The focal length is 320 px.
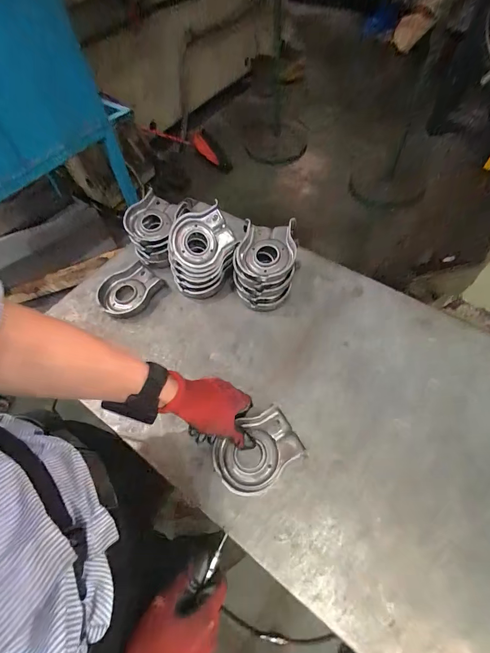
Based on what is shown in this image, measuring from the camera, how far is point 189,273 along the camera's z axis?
609 millimetres

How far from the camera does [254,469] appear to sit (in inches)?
17.82

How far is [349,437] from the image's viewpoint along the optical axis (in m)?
0.492

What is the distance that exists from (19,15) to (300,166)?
178.3cm

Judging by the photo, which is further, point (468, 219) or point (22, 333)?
point (468, 219)

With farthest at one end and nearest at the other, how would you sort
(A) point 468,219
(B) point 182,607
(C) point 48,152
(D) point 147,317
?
(A) point 468,219, (C) point 48,152, (D) point 147,317, (B) point 182,607

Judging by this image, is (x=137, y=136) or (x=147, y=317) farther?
(x=137, y=136)

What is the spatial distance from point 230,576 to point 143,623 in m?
0.802

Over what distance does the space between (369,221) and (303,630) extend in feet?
5.218

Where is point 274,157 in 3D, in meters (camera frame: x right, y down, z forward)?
(0.213, -1.206, 2.287)

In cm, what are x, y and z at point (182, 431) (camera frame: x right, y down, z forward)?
(-9.8, 16.5, 50.3)

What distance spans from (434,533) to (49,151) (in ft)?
5.421

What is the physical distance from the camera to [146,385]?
362 mm

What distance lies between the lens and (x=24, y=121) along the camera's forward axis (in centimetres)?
119.7

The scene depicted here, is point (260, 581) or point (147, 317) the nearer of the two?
point (147, 317)

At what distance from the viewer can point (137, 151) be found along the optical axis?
6.068 feet

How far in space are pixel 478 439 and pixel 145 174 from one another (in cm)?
215.0

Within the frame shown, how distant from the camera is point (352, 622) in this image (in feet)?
1.231

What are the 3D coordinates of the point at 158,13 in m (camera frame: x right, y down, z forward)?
(-0.396, -1.428, 1.462)

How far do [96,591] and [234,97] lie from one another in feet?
9.370

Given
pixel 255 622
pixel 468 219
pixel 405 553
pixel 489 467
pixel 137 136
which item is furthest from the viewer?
pixel 137 136

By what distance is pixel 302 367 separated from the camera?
54.5cm

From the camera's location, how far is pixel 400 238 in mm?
1536
